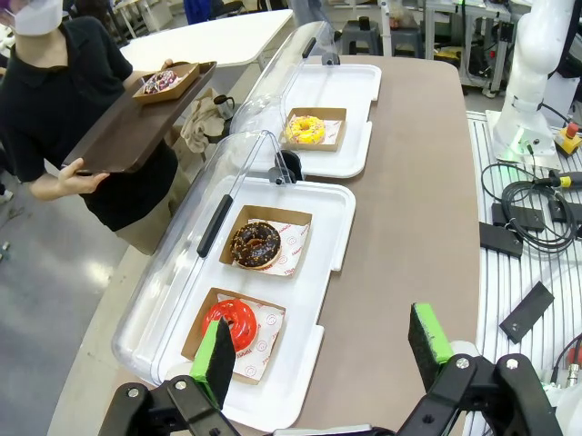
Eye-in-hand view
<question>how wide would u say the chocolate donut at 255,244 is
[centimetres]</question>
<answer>Somewhere near 9.0 cm.</answer>
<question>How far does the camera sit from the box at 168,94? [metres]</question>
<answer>The depth is 0.587 m.</answer>
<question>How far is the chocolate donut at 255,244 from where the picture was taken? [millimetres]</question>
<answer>About 587 mm from the camera.</answer>
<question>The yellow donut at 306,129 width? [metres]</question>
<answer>Best guess: 0.088 m.</answer>
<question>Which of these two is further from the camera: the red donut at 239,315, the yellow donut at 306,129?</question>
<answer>I think the yellow donut.</answer>
